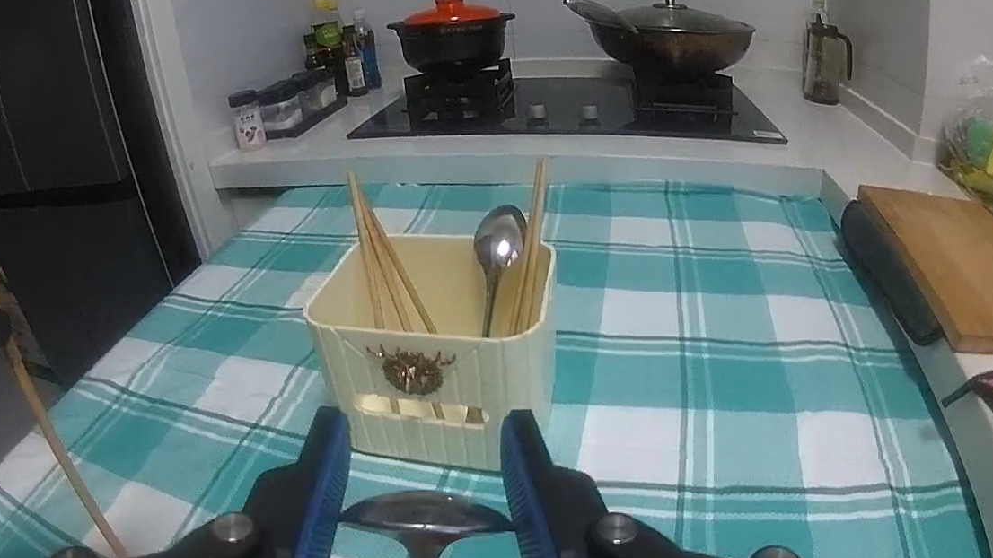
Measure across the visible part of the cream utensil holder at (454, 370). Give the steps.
Real size ≈ 17.4 cm
Opposite edges: (425, 461), (432, 235)
Size in pixels = √((432 − 425)² + (461 − 235)²) = 226 px
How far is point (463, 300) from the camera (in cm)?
44.6
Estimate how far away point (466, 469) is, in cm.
38.1
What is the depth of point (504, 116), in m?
0.933
